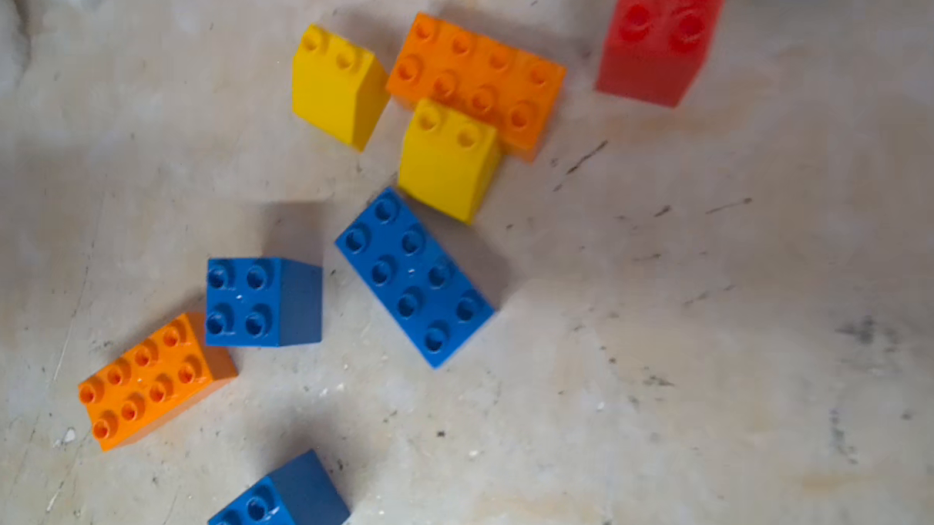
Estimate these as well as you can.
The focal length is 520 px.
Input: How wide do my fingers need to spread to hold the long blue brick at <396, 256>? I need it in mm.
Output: 31 millimetres
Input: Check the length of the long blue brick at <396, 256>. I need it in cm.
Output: 6.3 centimetres
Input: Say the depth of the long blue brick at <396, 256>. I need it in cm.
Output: 20.6 centimetres
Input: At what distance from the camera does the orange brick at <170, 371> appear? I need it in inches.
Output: 8.9 inches
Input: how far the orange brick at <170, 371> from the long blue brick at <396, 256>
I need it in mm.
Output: 111 millimetres
